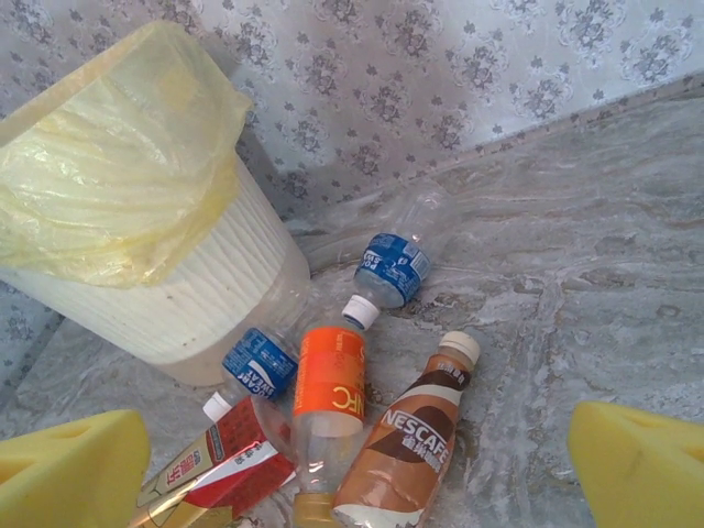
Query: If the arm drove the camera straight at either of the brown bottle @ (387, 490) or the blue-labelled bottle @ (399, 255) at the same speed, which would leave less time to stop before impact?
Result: the brown bottle
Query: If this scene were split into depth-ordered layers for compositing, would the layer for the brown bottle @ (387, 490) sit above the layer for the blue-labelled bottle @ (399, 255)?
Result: yes
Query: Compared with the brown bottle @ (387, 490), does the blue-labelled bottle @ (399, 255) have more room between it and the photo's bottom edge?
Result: yes
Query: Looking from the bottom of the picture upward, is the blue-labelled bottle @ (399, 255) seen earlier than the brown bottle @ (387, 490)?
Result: no
